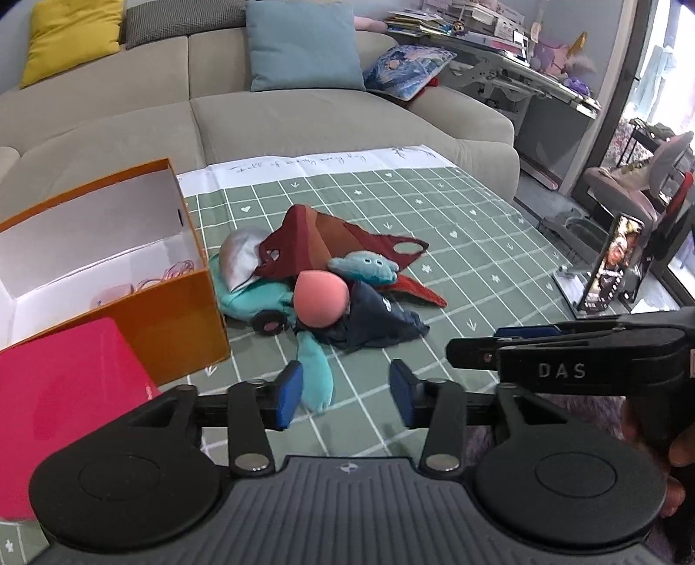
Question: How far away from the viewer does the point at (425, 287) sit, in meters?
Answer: About 0.363 m.

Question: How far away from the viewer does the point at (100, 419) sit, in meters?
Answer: About 0.117 m.

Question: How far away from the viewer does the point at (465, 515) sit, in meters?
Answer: About 0.043 m.

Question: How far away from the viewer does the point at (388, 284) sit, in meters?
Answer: About 0.333 m.

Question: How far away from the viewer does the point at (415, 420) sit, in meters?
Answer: About 0.093 m.

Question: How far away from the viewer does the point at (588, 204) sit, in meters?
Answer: About 1.624 m.

